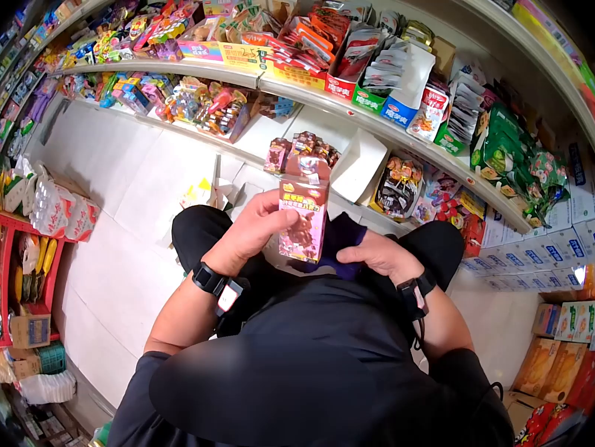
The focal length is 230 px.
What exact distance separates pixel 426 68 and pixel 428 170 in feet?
1.949

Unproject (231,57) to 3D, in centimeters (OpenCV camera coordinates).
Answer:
(-17.0, -43.7, 46.7)

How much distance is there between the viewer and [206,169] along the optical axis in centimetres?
98.0

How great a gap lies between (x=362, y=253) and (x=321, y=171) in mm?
154

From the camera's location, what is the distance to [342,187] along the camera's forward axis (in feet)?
2.719

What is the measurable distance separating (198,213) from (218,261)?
7.59 inches

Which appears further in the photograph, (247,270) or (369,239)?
(247,270)

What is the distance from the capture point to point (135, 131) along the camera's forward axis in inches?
44.18

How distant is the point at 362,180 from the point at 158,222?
89.8 centimetres

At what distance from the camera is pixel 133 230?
0.941 m

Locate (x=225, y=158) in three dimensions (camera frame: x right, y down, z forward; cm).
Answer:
(-35.5, -32.0, 105.9)

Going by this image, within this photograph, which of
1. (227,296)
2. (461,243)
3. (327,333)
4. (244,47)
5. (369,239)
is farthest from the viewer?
(461,243)

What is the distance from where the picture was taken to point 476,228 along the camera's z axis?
2.265 feet

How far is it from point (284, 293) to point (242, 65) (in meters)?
0.563

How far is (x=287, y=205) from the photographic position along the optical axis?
29.9 centimetres

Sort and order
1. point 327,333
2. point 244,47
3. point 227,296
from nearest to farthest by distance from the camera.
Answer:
1. point 327,333
2. point 227,296
3. point 244,47

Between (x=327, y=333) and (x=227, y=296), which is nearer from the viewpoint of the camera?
(x=327, y=333)

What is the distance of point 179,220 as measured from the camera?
1.550 feet

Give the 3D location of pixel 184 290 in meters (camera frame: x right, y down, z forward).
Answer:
(-0.175, 0.103, 0.313)

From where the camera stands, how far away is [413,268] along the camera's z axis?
34.8cm

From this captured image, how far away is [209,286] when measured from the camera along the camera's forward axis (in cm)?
31.6

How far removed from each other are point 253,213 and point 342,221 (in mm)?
164

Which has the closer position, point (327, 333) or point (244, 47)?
point (327, 333)
